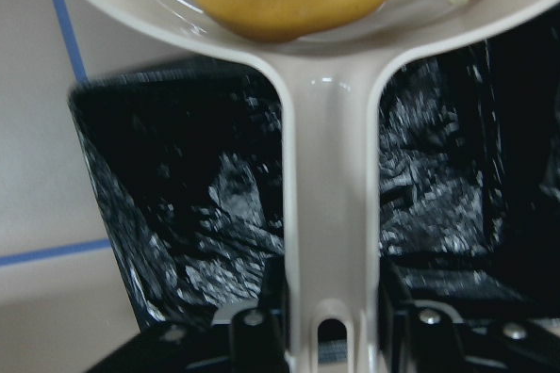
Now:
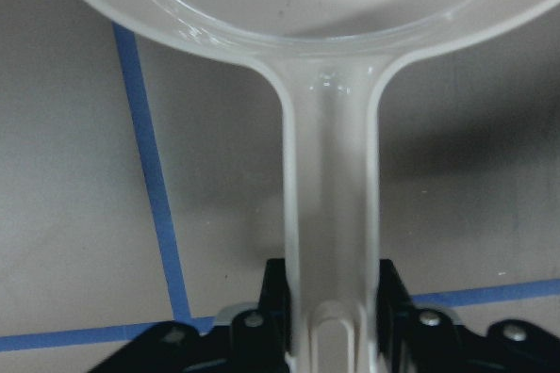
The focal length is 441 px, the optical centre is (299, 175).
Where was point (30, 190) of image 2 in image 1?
out of view
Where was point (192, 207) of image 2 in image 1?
out of view
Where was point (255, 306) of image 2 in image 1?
on the gripper
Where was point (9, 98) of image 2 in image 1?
out of view
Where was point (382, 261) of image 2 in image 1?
on the gripper
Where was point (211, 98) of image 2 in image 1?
out of view
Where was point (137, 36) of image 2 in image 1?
out of view
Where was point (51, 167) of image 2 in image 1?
out of view
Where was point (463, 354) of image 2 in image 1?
on the gripper
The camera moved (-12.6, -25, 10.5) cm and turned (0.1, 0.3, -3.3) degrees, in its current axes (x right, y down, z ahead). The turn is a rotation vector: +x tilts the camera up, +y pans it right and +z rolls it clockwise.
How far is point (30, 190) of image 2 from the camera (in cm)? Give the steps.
In image 1: out of view, so can't triangulate
Depth by eye ≈ 23.3 cm
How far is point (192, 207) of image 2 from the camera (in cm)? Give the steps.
In image 1: out of view, so can't triangulate
Depth by eye ≈ 23.4 cm
